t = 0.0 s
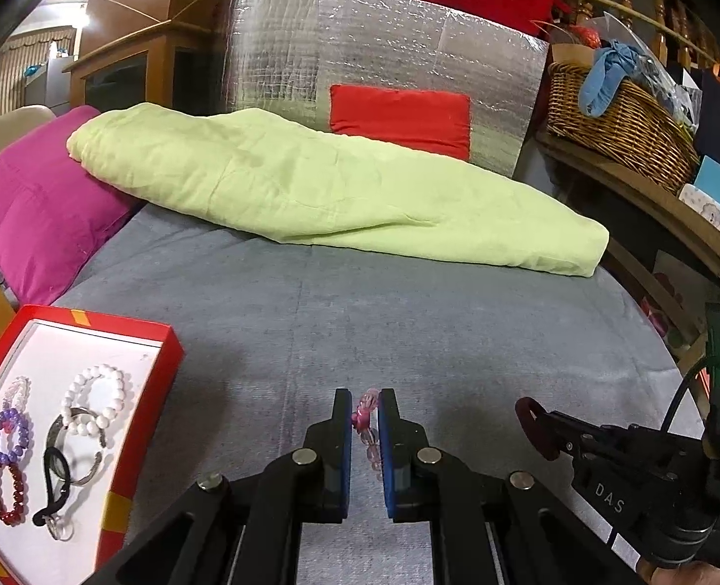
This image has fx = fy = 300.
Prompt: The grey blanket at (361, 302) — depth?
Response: 301 millimeters.

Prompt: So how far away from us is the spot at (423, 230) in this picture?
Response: 390 millimeters.

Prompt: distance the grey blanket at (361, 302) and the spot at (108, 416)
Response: 248 millimeters.

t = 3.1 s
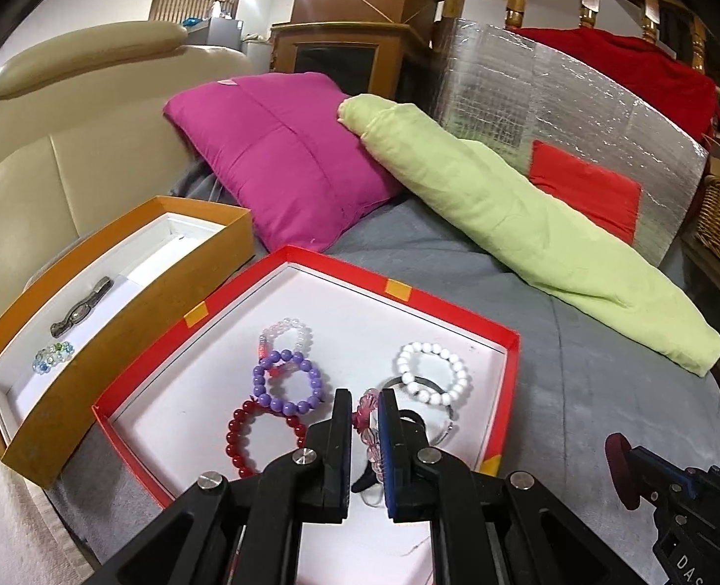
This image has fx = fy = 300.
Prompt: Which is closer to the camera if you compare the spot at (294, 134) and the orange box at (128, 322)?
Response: The orange box at (128, 322).

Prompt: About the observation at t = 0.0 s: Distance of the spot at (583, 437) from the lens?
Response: 121 millimeters.

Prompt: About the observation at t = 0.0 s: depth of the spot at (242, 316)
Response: 266 millimeters.

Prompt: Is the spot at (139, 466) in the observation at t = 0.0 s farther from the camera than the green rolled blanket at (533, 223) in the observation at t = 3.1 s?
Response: No.

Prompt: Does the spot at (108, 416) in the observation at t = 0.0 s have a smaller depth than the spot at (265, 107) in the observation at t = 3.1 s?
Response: Yes.

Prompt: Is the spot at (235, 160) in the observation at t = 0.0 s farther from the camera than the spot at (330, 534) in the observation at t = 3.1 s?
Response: Yes.

